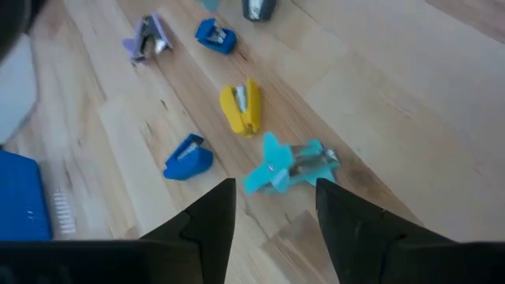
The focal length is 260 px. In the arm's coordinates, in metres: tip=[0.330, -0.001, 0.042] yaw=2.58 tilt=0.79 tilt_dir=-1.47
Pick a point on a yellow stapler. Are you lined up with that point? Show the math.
Yellow stapler: pixel (239, 98)
Where the gripper would land, going straight down: (294, 191)
Gap right in the picture ≈ -0.047 m
Gap up in the picture ≈ 0.067 m
Picture right, in the arm's axes = (cos(yaw), sin(yaw)) = (cos(2.58), sin(2.58)) = (-0.846, 0.533)
Picture up, in the arm's axes = (-sin(yaw), cos(yaw)) = (-0.533, -0.846)
Move = gap right · picture right + gap up · picture up = -0.047 · (-0.846, 0.533) + 0.067 · (-0.533, -0.846) = (0.004, -0.082) m
New position = tip + move = (0.330, -0.001) + (0.004, -0.082) = (0.334, -0.083) m
Length of the move = √(0.004² + (-0.082)²) = 0.082 m
Lined up (within 0.02 m)? 0.082 ≥ 0.02, so no
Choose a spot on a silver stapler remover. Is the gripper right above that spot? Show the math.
Silver stapler remover: pixel (150, 42)
Where the gripper would land, going straight down: (294, 191)
Gap right in the picture ≈ -0.164 m
Gap up in the picture ≈ 0.160 m
Picture right, in the arm's axes = (cos(yaw), sin(yaw)) = (cos(2.58), sin(2.58)) = (-0.846, 0.533)
Picture up, in the arm's axes = (-sin(yaw), cos(yaw)) = (-0.533, -0.846)
Move = gap right · picture right + gap up · picture up = -0.164 · (-0.846, 0.533) + 0.160 · (-0.533, -0.846) = (0.053, -0.223) m
New position = tip + move = (0.330, -0.001) + (0.053, -0.223) = (0.383, -0.224) m
Length of the move = √(0.053² + (-0.223)²) = 0.229 m
Lined up (within 0.02 m)? 0.229 ≥ 0.02, so no
